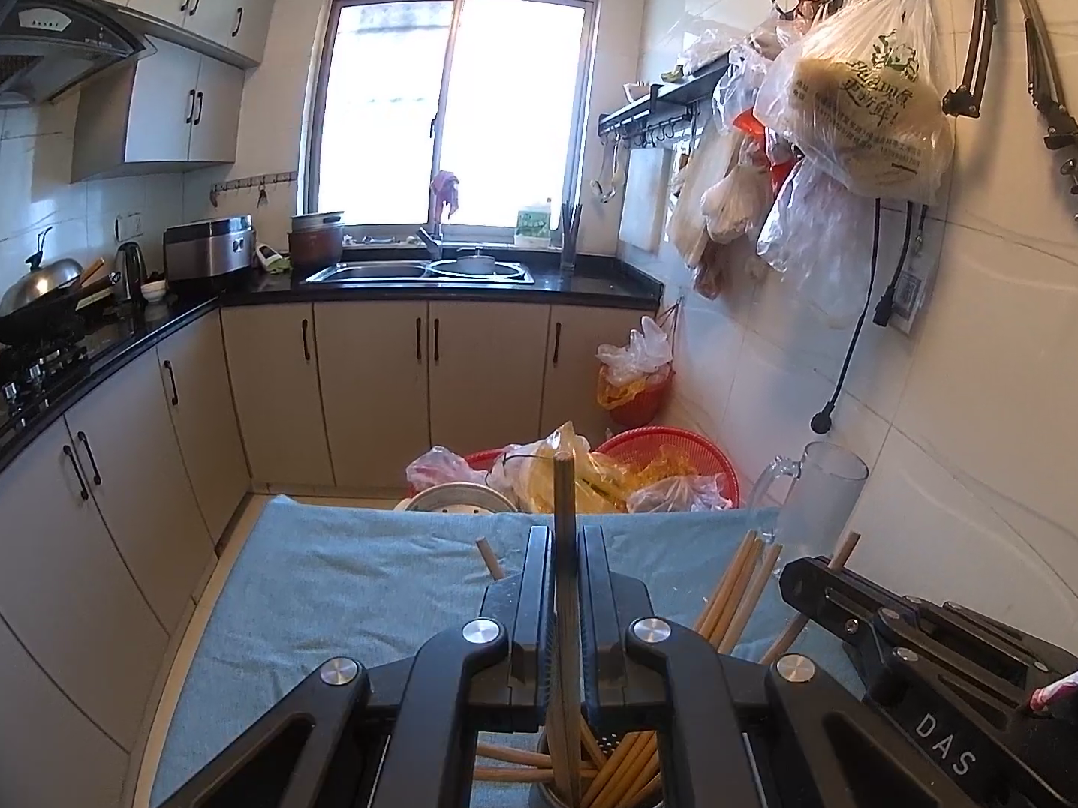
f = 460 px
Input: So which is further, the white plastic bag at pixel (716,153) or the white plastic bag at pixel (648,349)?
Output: Of the white plastic bag at pixel (716,153) and the white plastic bag at pixel (648,349), the one with the larger depth is the white plastic bag at pixel (648,349).
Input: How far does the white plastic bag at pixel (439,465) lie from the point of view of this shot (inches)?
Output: The camera sees the white plastic bag at pixel (439,465) at a depth of 34.1 in.
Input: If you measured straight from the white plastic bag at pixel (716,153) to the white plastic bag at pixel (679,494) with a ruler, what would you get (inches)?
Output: The segment joining the white plastic bag at pixel (716,153) and the white plastic bag at pixel (679,494) has a length of 29.4 in.
